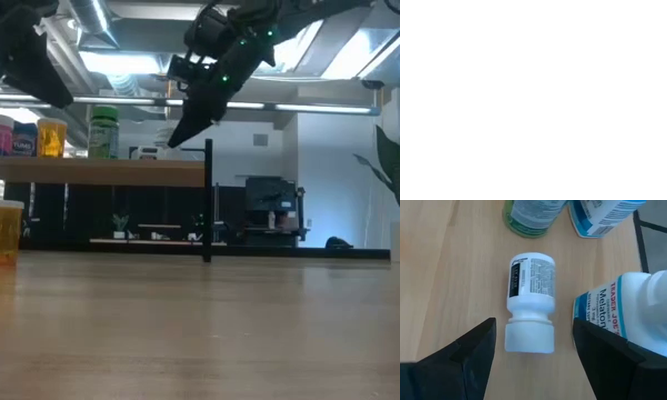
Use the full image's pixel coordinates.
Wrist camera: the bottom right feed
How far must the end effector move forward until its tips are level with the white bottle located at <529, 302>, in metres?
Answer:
0.009 metres
